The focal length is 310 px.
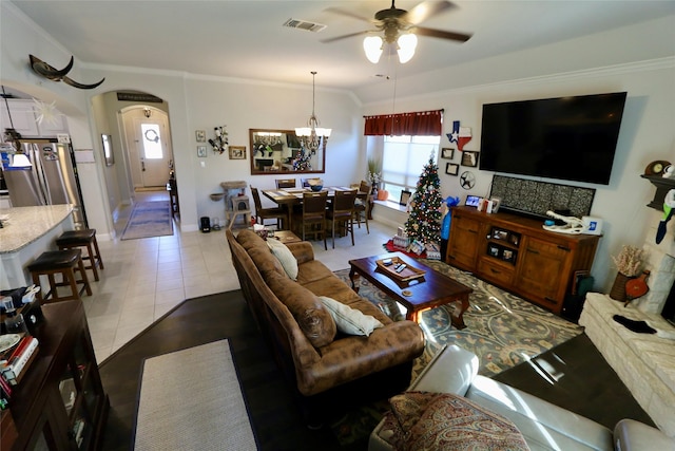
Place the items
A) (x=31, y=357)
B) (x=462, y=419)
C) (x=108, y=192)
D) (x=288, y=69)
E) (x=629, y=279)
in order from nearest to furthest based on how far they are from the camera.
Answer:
(x=462, y=419), (x=31, y=357), (x=629, y=279), (x=288, y=69), (x=108, y=192)

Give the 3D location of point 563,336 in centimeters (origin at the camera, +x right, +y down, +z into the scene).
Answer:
(217, 106, 294)

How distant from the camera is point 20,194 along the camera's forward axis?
468cm

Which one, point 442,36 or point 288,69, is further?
point 288,69

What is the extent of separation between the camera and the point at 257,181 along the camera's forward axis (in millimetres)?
6402

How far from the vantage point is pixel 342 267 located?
4.40 m

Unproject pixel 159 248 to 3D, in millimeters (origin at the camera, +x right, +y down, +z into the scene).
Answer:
(-2877, 376, 4953)

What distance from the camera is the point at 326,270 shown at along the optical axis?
10.5ft

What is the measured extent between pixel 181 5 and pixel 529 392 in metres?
4.14

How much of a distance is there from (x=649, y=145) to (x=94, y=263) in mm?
6180

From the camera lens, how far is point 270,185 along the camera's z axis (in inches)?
257

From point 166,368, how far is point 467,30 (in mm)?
3980

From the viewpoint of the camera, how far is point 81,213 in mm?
5090

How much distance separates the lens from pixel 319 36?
10.6 ft

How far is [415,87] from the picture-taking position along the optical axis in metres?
5.32

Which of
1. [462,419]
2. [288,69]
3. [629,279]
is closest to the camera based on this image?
[462,419]

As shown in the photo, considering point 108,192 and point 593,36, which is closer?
point 593,36

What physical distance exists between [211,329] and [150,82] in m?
4.39

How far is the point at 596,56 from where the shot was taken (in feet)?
10.0

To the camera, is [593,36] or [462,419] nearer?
[462,419]

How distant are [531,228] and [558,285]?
66 cm

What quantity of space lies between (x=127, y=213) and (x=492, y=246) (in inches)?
299

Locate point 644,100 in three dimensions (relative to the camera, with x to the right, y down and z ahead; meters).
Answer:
(2.93, -1.19, 2.91)
